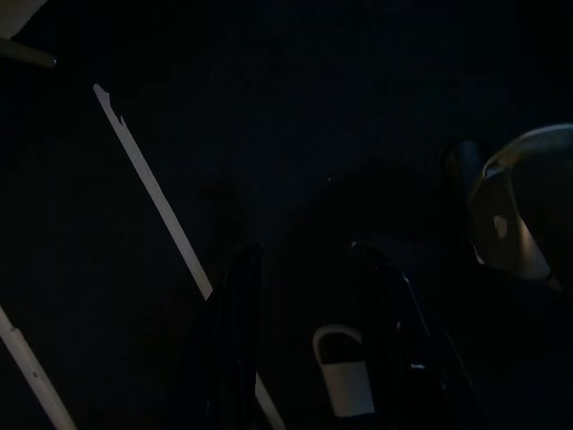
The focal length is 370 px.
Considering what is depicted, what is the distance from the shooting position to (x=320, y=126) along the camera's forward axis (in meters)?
0.626

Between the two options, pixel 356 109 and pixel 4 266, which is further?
pixel 4 266

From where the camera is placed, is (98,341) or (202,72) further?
(98,341)

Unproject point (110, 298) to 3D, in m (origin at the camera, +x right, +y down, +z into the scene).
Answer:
(-0.408, 0.196, 0.828)

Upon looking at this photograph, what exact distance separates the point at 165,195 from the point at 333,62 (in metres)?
0.408

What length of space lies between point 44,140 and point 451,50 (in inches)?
33.27

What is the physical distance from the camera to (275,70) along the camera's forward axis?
2.051ft

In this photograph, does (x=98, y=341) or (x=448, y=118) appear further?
(x=98, y=341)

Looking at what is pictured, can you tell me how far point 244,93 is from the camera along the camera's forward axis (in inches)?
25.28

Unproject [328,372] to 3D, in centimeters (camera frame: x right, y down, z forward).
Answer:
(7.0, 28.4, 64.6)

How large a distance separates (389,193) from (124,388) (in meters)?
0.761

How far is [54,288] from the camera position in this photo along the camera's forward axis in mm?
867

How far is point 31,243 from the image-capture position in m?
0.867

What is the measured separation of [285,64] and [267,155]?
0.514 ft

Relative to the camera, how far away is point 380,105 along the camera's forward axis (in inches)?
23.63

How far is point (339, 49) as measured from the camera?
1.960 feet

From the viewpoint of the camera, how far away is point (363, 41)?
0.588m

